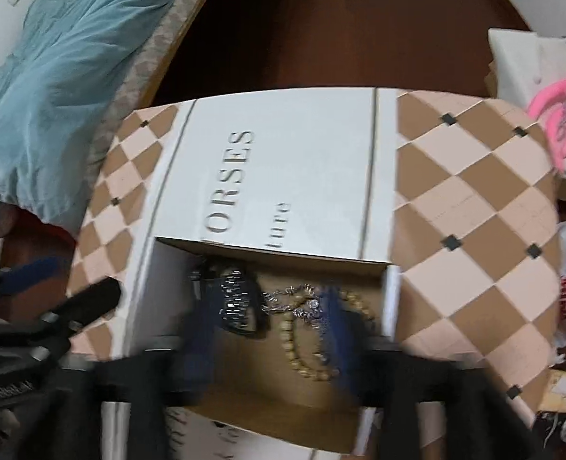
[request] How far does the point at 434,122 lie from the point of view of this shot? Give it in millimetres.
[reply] 239 mm
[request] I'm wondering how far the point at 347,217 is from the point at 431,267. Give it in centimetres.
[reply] 8.3 cm
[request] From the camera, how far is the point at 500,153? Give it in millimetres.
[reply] 210 mm
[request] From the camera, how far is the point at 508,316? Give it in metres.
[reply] 0.177 m
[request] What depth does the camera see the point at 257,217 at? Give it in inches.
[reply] 10.6 in
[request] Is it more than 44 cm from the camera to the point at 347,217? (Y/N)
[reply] N
